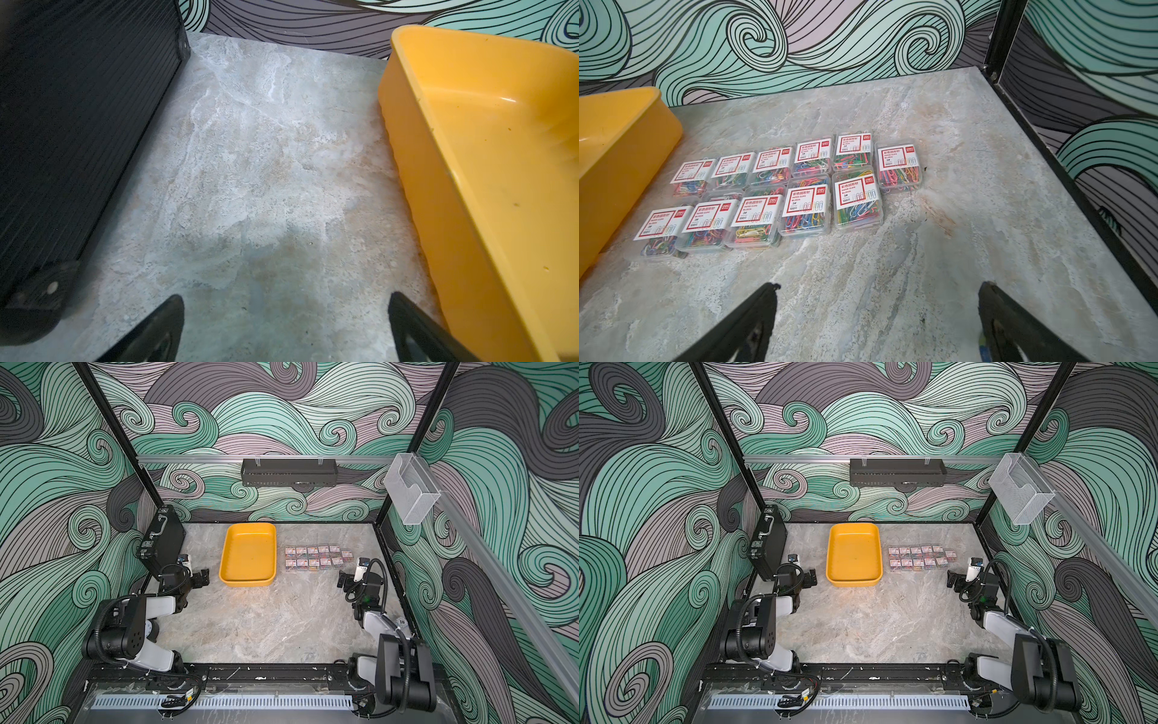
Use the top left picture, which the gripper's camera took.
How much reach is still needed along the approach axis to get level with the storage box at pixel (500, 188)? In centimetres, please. 12.6 cm more.
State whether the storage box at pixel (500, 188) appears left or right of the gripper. Easy: right.
